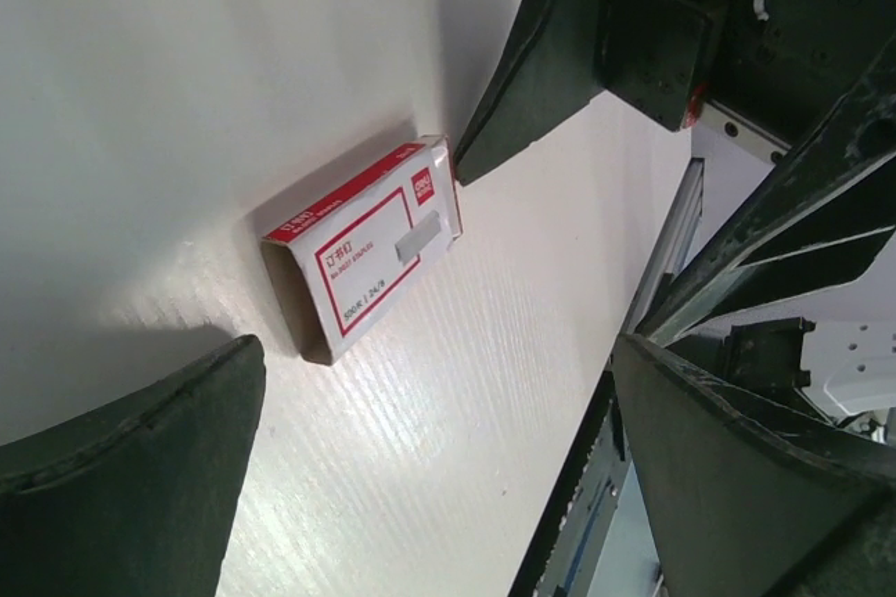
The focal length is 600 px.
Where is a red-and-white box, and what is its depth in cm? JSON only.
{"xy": [362, 243], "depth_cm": 16.8}
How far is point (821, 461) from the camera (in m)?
0.071
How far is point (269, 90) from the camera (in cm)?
14.8
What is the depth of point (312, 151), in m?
0.163
